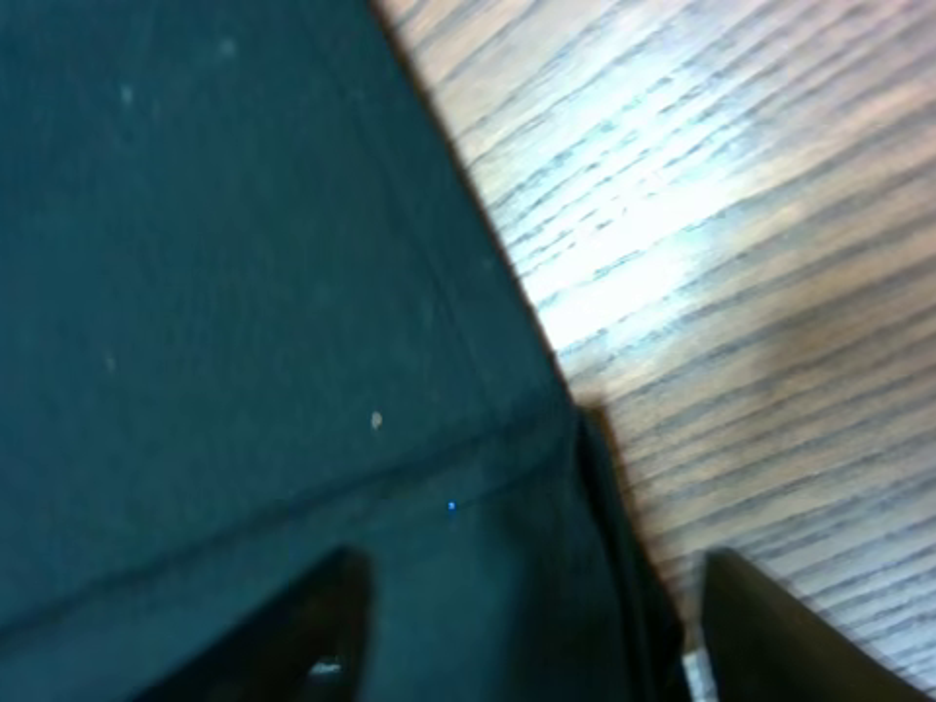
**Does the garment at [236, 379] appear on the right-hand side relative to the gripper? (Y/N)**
N

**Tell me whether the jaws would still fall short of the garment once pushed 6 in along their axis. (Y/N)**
N

